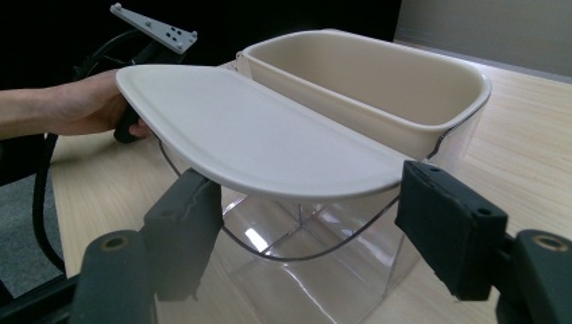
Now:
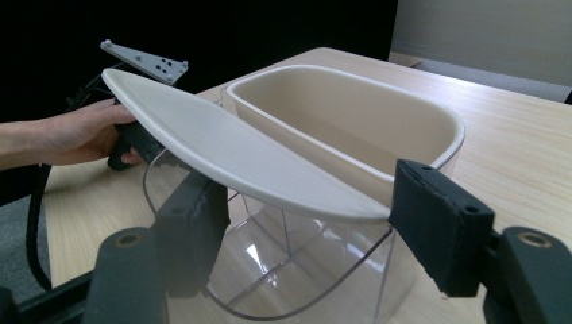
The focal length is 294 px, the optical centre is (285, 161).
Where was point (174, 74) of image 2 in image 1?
[184, 43]
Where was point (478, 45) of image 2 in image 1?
[483, 33]
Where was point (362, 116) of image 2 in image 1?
[379, 82]
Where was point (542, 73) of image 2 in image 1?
[548, 63]
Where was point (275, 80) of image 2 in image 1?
[291, 45]
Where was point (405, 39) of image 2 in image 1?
[409, 27]
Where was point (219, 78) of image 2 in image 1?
[221, 61]
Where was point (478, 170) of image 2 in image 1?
[487, 147]
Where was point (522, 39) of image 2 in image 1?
[529, 28]
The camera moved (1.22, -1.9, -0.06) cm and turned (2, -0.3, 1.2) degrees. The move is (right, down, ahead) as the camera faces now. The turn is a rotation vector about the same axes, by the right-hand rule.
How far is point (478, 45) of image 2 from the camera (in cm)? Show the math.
Same point in image 1: (483, 33)
Lens distortion: small
With the camera's turn undone = (483, 33) rotated by (-2, 0.3, -1.2) degrees = (480, 41)
Shift in y = 41 − 45 = -4 px, too small to triangulate
Estimated depth ≈ 147.1 cm
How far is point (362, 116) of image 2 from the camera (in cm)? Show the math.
Same point in image 1: (379, 82)
Lens distortion: small
With the camera's turn undone = (379, 82) rotated by (-2, 0.3, -1.2) degrees = (378, 91)
Shift in y = 91 − 116 = -25 px
Pixels from centre = 91 − 161 = -70 px
Depth = (focal length × move down − pixels from centre × move ahead) / shift = (294 × (-1.9) − (-70) × (-0.06)) / (-25) = (-558.6 − 4.2) / (-25) = -562.8 / (-25) = 22.5 cm
